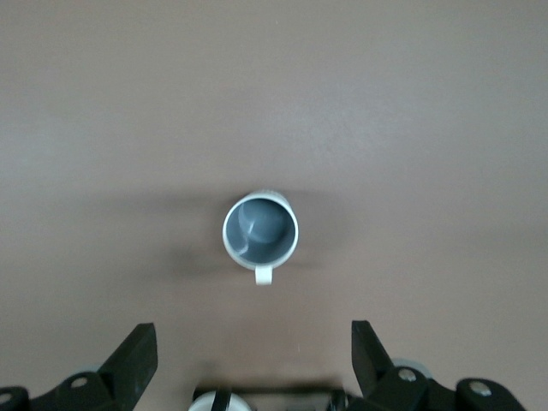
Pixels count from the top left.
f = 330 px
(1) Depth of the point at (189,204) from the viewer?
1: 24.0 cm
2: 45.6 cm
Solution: 2
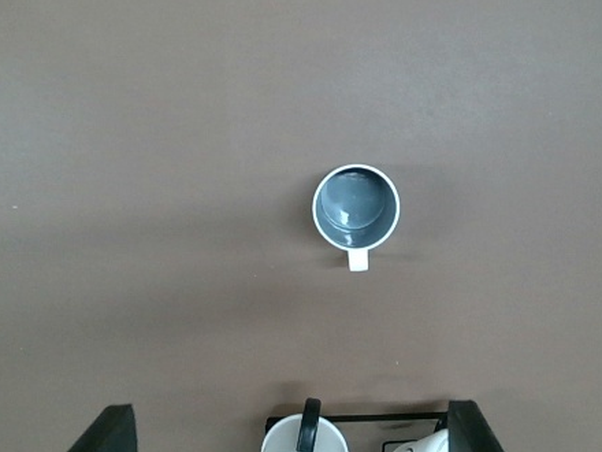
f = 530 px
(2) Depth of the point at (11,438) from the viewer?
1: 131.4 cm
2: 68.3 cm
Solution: 2
